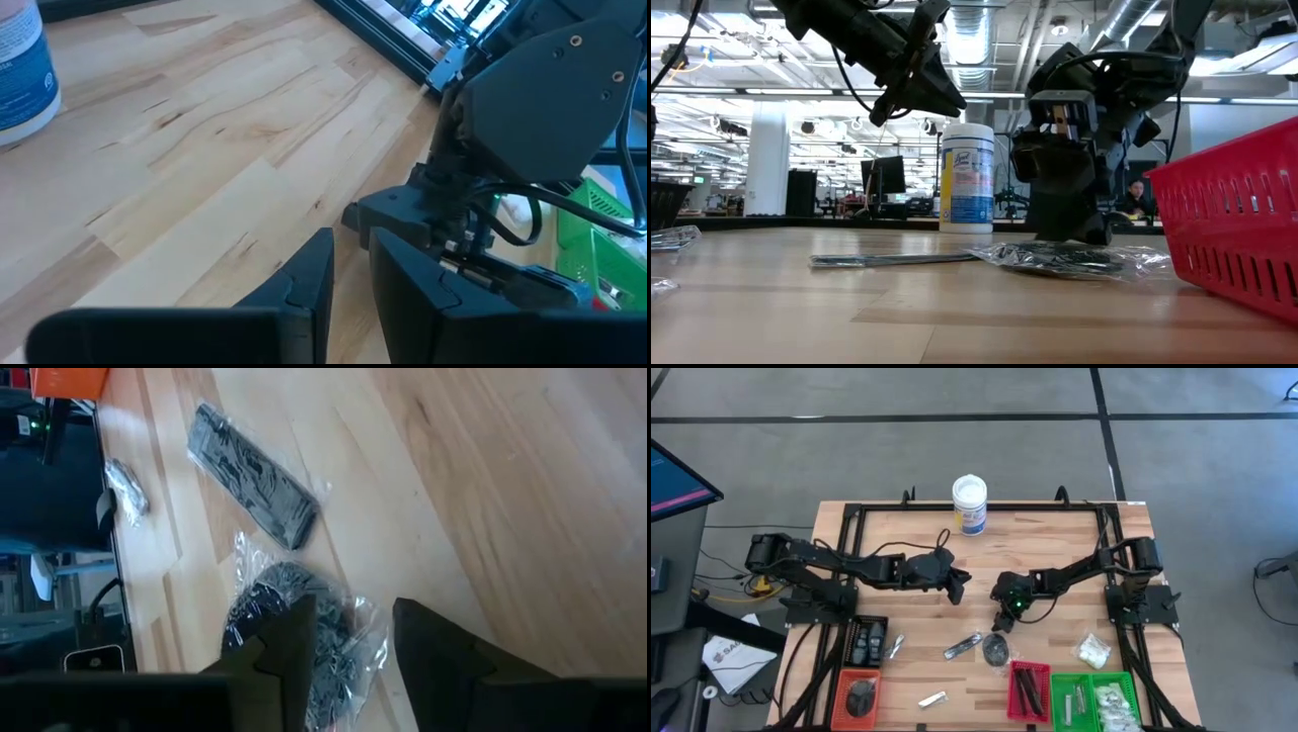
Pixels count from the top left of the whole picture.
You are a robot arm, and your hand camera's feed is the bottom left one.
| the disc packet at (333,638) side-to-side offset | 0.3 inches to the left |
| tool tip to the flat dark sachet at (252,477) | 2.5 inches |
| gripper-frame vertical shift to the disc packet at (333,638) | 0.2 inches down |
